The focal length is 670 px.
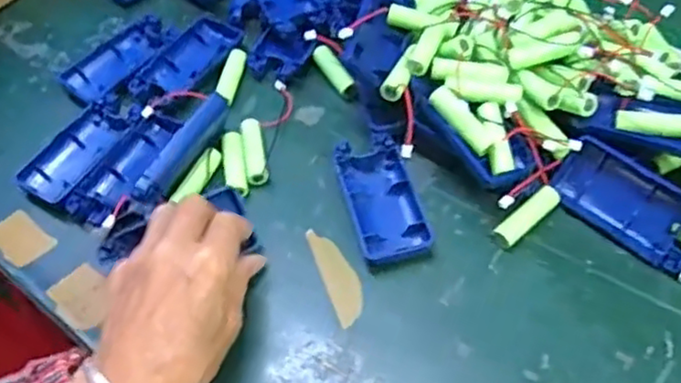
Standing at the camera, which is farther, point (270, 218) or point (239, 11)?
point (239, 11)

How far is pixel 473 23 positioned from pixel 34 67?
345mm

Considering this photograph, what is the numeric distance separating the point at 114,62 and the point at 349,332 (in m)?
0.295

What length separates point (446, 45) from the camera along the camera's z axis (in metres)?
0.448

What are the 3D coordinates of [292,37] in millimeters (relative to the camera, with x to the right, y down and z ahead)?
(-37, -117, 508)

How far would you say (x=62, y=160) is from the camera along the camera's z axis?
47.0 cm

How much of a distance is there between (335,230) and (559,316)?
0.481ft

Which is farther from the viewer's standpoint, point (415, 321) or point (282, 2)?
point (282, 2)

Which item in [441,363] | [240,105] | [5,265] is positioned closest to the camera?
[441,363]

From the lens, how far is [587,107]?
0.415 metres

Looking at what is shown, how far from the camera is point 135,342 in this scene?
32.9 cm

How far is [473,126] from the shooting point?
1.357ft

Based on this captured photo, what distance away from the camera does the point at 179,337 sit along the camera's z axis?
0.328m

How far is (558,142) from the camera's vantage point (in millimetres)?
422

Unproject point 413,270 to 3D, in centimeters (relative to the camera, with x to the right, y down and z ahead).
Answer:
(4.6, 4.9, 41.8)

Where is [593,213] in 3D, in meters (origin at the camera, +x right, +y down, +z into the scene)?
(0.162, 0.014, 0.430)

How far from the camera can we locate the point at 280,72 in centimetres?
50.7

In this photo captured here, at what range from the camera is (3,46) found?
0.546 m

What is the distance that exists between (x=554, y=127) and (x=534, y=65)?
4.3 centimetres

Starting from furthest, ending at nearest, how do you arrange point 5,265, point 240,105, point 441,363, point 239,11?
point 239,11
point 240,105
point 5,265
point 441,363

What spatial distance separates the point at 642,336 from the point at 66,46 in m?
0.477

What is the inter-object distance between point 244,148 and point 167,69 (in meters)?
0.109

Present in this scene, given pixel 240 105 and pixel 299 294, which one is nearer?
pixel 299 294
